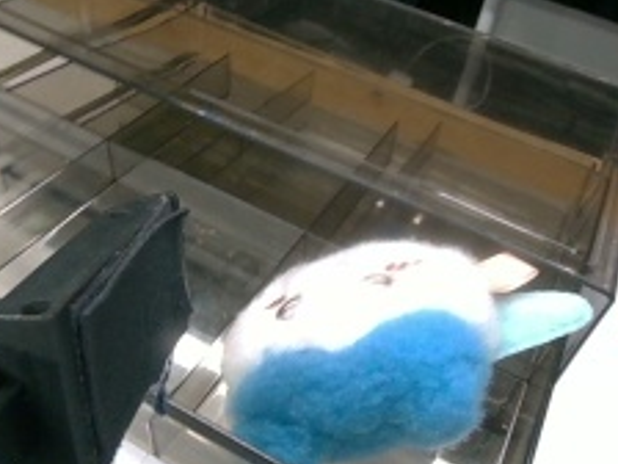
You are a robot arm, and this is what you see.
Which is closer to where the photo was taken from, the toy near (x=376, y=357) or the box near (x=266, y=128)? Of the two, the toy near (x=376, y=357) and the box near (x=266, y=128), the one nearest the camera is the toy.
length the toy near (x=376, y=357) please The true length of the toy near (x=376, y=357), not its pixel size, is 86 mm.
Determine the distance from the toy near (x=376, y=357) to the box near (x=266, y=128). Going straight from the toy near (x=376, y=357) to the box near (x=266, y=128) covers 85 mm.
